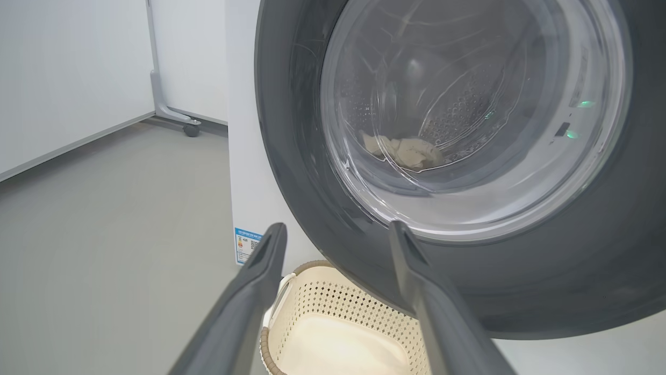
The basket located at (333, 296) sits fifty centimetres from the camera.
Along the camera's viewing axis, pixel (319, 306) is fifty centimetres out.
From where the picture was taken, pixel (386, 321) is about forty-eight centimetres away.
